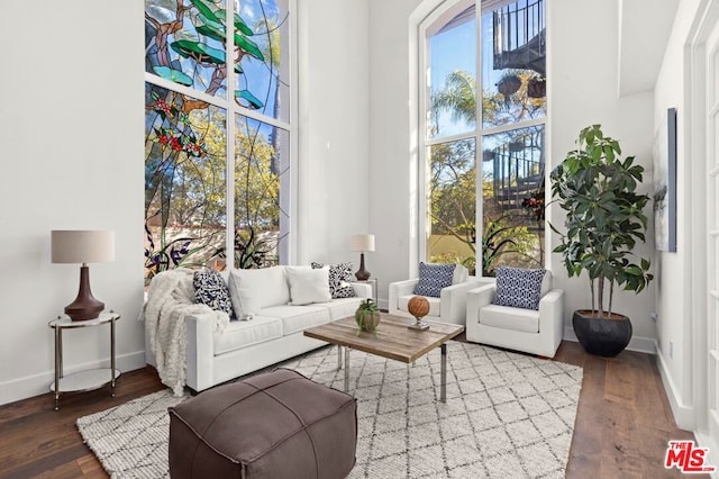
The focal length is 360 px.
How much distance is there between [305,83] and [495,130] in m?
2.62

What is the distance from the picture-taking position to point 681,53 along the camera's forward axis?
2238mm

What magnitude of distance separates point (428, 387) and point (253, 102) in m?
3.72

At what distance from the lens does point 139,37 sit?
3.18 meters

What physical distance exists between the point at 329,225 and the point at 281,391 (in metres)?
3.59

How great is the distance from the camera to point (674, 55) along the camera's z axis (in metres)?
2.49

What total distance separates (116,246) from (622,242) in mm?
4445

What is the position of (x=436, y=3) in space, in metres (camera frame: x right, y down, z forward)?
(1.13, -3.47, 5.31)

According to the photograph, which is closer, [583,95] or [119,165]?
[119,165]

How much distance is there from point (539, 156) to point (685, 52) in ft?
7.27

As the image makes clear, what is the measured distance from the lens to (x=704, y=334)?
6.87 ft

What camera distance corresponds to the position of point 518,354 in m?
3.47

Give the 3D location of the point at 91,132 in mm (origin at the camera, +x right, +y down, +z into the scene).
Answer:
(-2145, -859, 2885)

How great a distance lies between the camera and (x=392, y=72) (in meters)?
5.58

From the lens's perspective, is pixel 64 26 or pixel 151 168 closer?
pixel 64 26

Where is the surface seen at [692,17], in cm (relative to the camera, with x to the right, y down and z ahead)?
(184, -123, 199)

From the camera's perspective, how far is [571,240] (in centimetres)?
358

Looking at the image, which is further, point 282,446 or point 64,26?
point 64,26

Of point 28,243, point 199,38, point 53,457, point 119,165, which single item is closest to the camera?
point 53,457

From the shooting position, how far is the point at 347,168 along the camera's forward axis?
547 centimetres

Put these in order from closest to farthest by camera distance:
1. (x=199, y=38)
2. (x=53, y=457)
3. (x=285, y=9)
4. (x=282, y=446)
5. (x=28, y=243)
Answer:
(x=282, y=446), (x=53, y=457), (x=28, y=243), (x=199, y=38), (x=285, y=9)

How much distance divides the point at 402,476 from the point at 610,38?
4507mm

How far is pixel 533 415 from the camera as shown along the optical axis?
230 cm
